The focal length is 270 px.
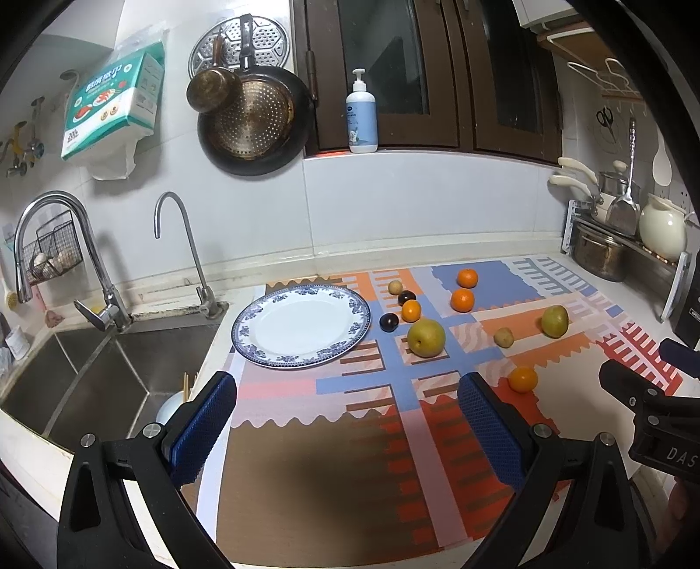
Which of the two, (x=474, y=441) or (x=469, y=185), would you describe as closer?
(x=474, y=441)

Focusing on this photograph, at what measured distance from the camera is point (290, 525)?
161 mm

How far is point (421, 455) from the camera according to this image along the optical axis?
21.5 cm

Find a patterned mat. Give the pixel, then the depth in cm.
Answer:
(332, 459), 22.1 cm

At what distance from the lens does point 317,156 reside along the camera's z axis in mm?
482

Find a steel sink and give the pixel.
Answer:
[83, 376]

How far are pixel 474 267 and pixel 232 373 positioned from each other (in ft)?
1.704

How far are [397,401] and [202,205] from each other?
1.683 ft

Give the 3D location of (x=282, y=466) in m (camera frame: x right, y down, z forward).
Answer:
(-0.061, 0.161, 0.215)

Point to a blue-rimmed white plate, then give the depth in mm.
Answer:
(245, 326), 412 mm

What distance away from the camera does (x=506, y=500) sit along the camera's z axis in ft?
0.503

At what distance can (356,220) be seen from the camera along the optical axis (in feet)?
1.777

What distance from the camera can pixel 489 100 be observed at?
0.471 metres

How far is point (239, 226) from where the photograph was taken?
0.517 meters

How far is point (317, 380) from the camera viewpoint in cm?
31.5

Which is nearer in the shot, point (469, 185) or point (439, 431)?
point (439, 431)

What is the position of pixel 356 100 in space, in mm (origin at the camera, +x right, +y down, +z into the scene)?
(18, -382, 421)

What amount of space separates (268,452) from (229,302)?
357 millimetres

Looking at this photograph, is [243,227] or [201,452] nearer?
[201,452]

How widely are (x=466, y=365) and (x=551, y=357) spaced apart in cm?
13.8
